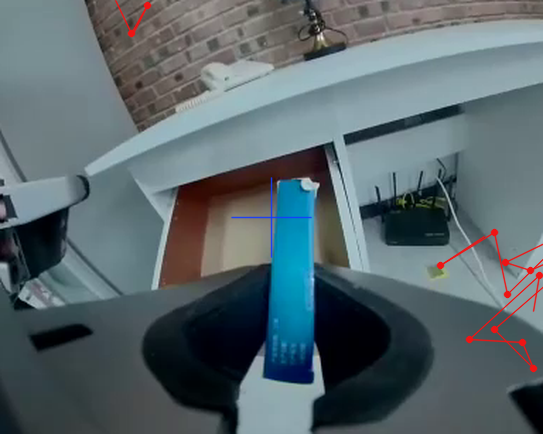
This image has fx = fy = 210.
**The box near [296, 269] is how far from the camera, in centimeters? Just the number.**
11

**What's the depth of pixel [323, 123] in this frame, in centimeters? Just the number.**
23

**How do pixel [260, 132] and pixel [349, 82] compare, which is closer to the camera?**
pixel [349, 82]

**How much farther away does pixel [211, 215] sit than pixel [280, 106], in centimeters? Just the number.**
24

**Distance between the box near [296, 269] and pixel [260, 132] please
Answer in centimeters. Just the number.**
19

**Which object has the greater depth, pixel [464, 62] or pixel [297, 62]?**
pixel [297, 62]

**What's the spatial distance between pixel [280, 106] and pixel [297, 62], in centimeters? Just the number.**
55

